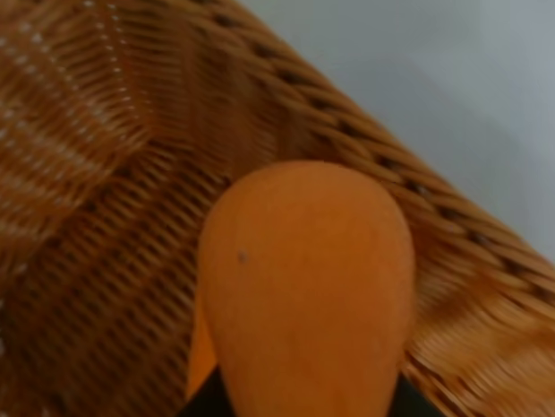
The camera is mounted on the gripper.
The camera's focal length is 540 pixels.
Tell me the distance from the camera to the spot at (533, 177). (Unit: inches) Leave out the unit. 9
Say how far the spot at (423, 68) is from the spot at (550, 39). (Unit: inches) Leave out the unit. 2
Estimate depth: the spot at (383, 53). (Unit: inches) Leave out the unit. 9
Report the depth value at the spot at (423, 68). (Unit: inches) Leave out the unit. 9
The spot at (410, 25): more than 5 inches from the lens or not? Yes.
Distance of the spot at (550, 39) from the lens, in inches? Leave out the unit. 9
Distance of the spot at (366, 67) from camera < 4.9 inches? No.
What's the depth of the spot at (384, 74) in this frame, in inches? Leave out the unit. 9
